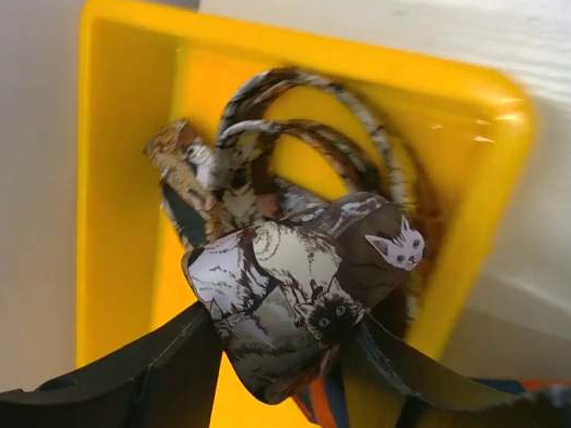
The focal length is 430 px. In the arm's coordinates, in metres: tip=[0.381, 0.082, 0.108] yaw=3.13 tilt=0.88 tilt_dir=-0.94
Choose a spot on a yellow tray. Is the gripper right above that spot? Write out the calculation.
Yellow tray: pixel (158, 64)
Spot straight below the gripper: (393, 260)
Gap right in the image: about -0.152 m
Gap up in the image: about 0.111 m
Image right, in the arm's axes = (cos(yaw), sin(yaw)) = (cos(3.13), sin(3.13)) = (-1.000, 0.012)
Image up, in the arm's axes = (-sin(yaw), cos(yaw)) = (-0.012, -1.000)
Move = gap right * image right + gap up * image up = -0.152 * (-1.000, 0.012) + 0.111 * (-0.012, -1.000) = (0.151, -0.113) m
New position = tip + move = (0.381, 0.082) + (0.151, -0.113) = (0.532, -0.031) m
Distance to move = sqrt(0.151^2 + (-0.113)^2) = 0.189 m
Lined up (within 0.02 m)? 0.189 >= 0.02, so no
